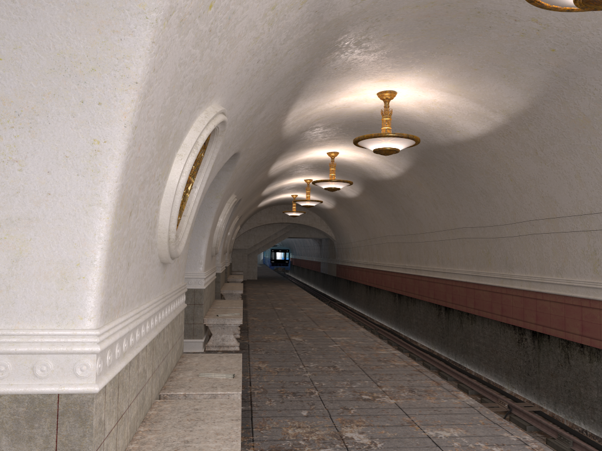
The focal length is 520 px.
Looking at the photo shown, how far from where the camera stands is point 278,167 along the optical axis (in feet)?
42.0

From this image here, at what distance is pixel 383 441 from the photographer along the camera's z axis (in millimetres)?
4348

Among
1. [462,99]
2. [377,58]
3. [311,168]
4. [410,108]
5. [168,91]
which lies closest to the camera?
[168,91]

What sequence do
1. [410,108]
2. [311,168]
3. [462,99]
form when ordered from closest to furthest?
[462,99] < [410,108] < [311,168]

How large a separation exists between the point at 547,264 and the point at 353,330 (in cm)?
387

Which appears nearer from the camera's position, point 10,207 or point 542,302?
point 10,207

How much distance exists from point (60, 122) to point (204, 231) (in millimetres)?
6086

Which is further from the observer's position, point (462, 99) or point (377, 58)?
point (462, 99)

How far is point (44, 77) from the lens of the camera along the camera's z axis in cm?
200

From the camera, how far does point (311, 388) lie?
602cm

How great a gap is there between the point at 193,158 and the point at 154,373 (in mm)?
1530

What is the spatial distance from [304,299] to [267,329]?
7026 mm

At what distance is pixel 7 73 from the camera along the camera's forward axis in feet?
6.51

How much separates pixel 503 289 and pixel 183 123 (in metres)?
8.50

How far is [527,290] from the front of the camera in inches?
360

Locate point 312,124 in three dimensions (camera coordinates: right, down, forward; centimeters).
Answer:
(20, -177, 916)

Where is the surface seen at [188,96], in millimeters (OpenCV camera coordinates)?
(-630, -722, 2917)

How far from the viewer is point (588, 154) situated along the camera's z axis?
674 centimetres

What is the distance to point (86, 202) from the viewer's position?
2.17 m

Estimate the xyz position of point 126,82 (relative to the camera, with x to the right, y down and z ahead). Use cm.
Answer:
(-68, -56, 203)

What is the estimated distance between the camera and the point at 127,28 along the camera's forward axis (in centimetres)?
192

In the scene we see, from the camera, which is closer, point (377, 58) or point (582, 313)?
point (377, 58)

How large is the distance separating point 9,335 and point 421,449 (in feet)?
10.8
